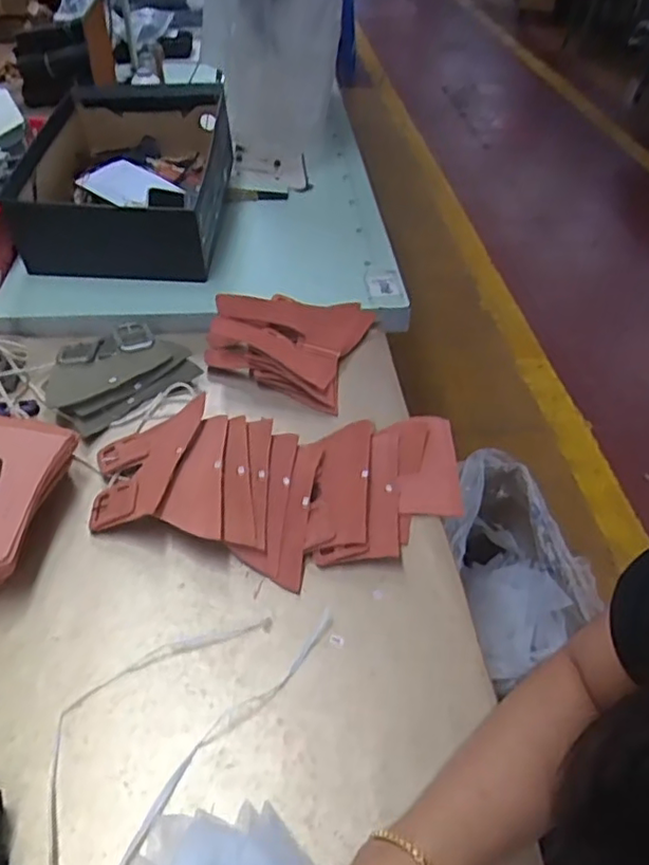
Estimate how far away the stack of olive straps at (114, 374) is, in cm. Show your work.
Edges: (57, 421), (188, 349)
True size ≈ 17.3 cm
Apparent size = √((188 - 57)² + (421 - 349)²) = 149 px
Focal length ≈ 640 px
Depth = focal length · true size / apparent size = 640 · 17.3 / 149 = 74.3 cm
